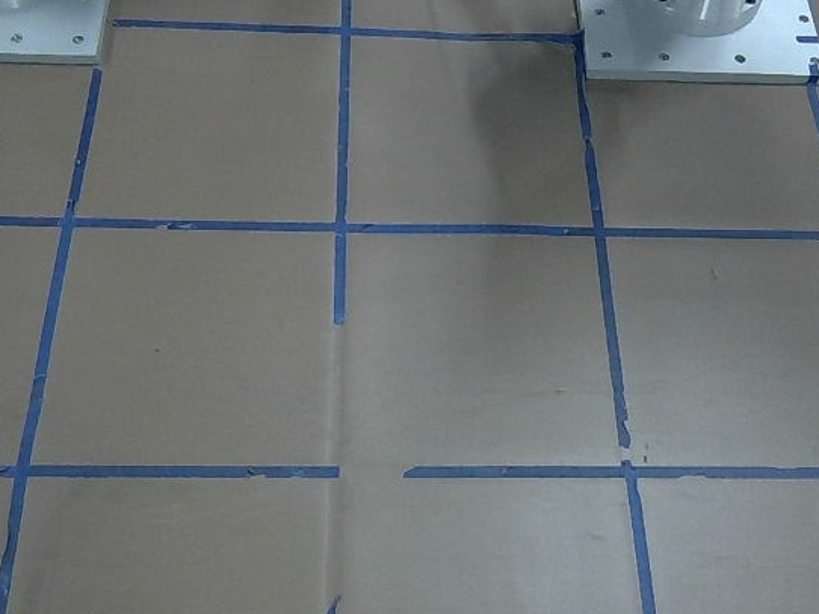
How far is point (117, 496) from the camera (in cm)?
83.4
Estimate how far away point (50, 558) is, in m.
0.804
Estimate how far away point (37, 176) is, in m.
0.984
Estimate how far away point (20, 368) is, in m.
0.886
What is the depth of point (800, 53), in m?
1.089
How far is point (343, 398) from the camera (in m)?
0.884
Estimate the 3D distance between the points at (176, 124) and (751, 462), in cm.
61.9
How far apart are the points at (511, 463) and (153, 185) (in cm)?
42.4
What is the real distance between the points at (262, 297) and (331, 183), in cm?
13.5
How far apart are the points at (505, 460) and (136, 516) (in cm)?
29.7
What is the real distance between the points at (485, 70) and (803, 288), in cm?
38.0
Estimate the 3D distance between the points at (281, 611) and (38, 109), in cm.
55.2
